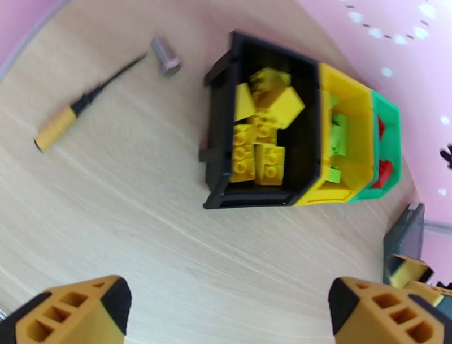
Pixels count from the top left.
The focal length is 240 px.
> How long is a straight line from the fingertips to the small grey cylinder?
(A) 10 inches
(B) 14 inches
A
> Is the closest approach of the TCP's axis to the yellow bricks near (263, 141) within 1 inch?
(A) No
(B) Yes
A
> Whether the light green bricks near (338, 133) is to the gripper's right.
(A) No
(B) Yes
B
> sideways move needed to align with the red bricks near (384, 170)?
(A) left 11 inches
(B) right 11 inches
B
> Distance from the jaw tips to the light green bricks near (338, 133) along the approach axis?
(A) 10 inches
(B) 19 inches
(C) 71 inches
(D) 37 inches
A
> How far forward must the end effector still travel before its fingertips draw level with the yellow bricks near (263, 141)?
(A) 18 inches
(B) 39 inches
(C) 8 inches
C
